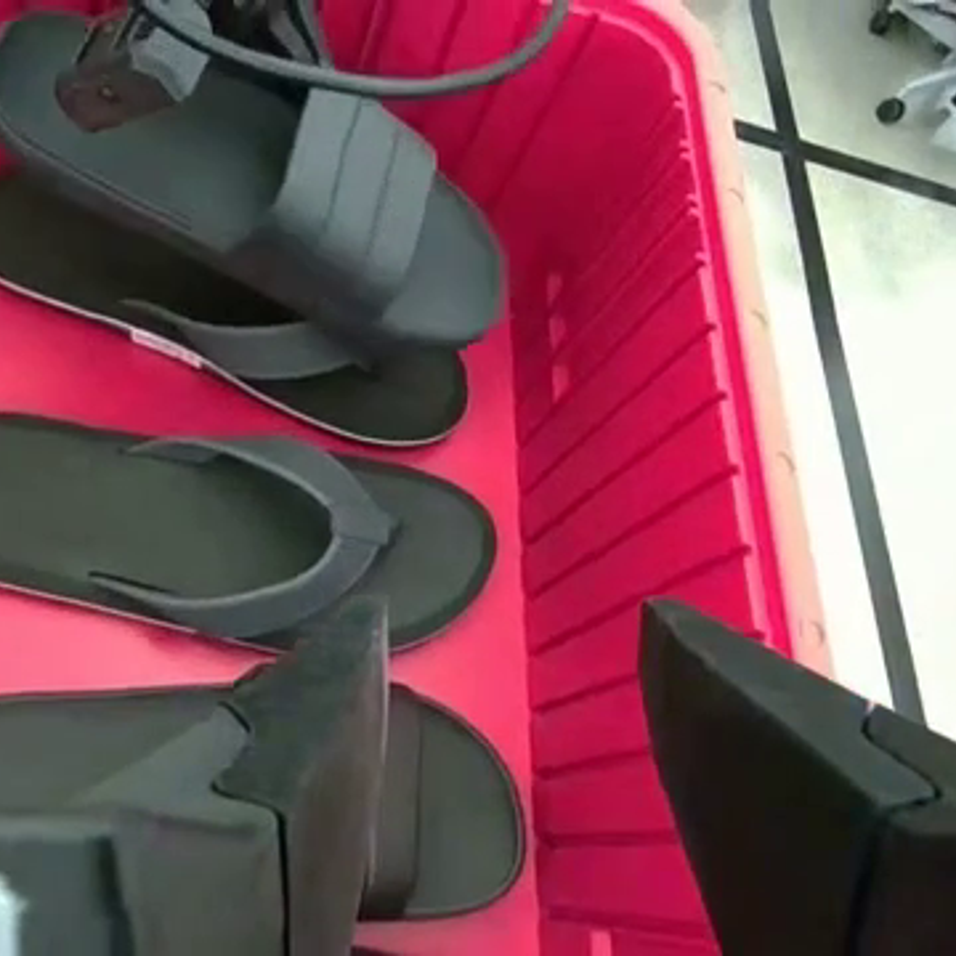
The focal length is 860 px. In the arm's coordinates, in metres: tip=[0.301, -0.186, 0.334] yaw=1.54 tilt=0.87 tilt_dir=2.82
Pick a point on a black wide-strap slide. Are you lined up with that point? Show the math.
Black wide-strap slide: at (285, 187)
Spot straight below the gripper: (215, 832)
Offset right in the image ≈ -0.017 m, after correcting for the viewing angle (in raw pixels, the point is right of the landing spot)
Offset up in the image ≈ 0.230 m
Image right, in the arm's axes = (cos(yaw), sin(yaw)) = (cos(1.54), sin(1.54)) = (0.031, 1.000)
Image up, in the arm's axes = (-sin(yaw), cos(yaw)) = (-1.000, 0.031)
Move = offset right * image right + offset up * image up = -0.017 * (0.031, 1.000) + 0.230 * (-1.000, 0.031) = (-0.231, -0.010) m
Goal = tip + move = (0.301, -0.186) + (-0.231, -0.010) = (0.070, -0.196) m
Distance to move = sqrt((-0.231)^2 + (-0.010)^2) = 0.231 m
Lined up (within 0.02 m)? 0.231 >= 0.02, so no
